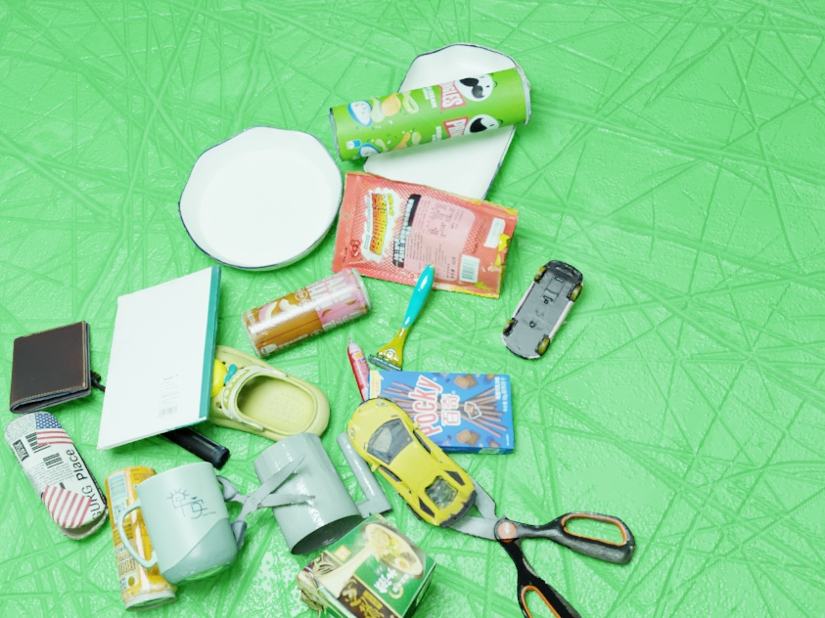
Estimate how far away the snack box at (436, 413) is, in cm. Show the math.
Edge pixels: (369, 396), (511, 401)
Physical size across the line of sight ≈ 15.5 cm
Size in the image = √((511 − 369)² + (401 − 396)²) = 142 px
Focal length ≈ 900 px
Depth = focal length × physical size / size in the image = 900 × 15.5 / 142 = 98.2 cm
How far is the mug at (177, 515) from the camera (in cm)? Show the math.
Edge pixels: (166, 470), (197, 579)
Physical size across the line of sight ≈ 11.7 cm
Size in the image = √((197 − 166)² + (579 − 470)²) = 113 px
Depth = focal length × physical size / size in the image = 900 × 11.7 / 113 = 93.2 cm
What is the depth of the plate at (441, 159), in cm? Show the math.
Edge pixels: (488, 48), (422, 185)
Physical size across the line of sight ≈ 19.2 cm
Size in the image = √((488 − 422)² + (185 − 48)²) = 152 px
Depth = focal length × physical size / size in the image = 900 × 19.2 / 152 = 113.7 cm
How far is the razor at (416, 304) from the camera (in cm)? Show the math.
Edge pixels: (434, 269), (376, 365)
Physical size across the line of sight ≈ 12.9 cm
Size in the image = √((434 − 376)² + (365 − 269)²) = 112 px
Depth = focal length × physical size / size in the image = 900 × 12.9 / 112 = 103.7 cm
